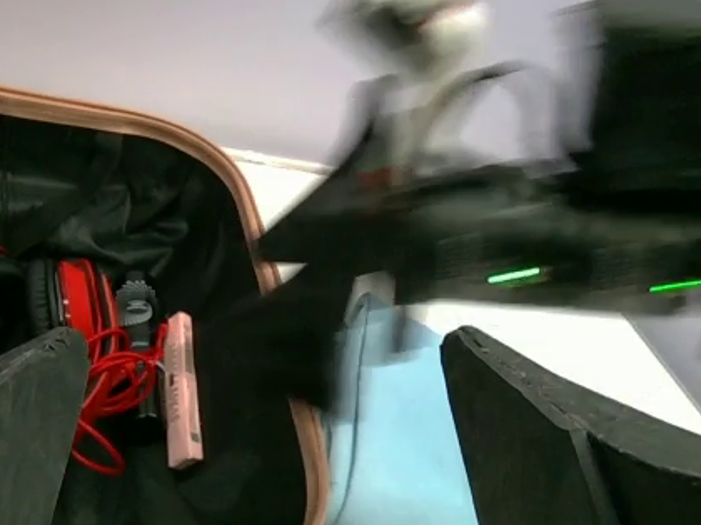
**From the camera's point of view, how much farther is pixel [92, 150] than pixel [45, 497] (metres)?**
0.442 m

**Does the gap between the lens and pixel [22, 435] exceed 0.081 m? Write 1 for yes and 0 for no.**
1

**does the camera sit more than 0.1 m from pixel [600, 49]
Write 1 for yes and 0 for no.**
1

